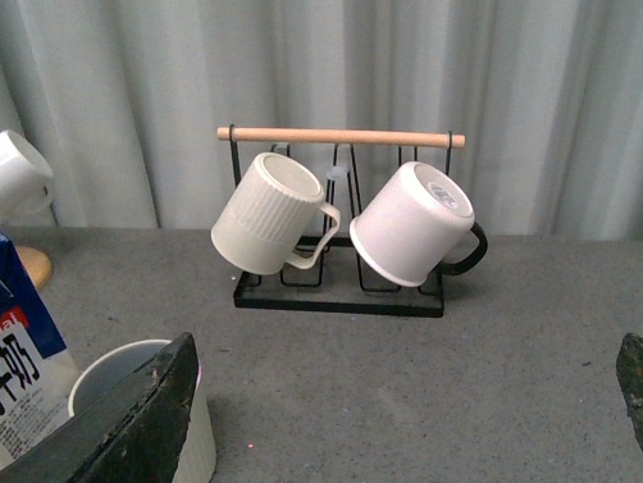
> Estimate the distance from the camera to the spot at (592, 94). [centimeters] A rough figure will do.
61 cm
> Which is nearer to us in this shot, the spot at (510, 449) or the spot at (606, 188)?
The spot at (510, 449)
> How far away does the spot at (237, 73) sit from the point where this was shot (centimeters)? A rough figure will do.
60 cm
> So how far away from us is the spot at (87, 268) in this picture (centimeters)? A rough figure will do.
64 cm
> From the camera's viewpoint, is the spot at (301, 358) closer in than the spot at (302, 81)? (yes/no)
Yes
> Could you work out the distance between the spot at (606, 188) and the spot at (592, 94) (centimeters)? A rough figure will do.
12 cm
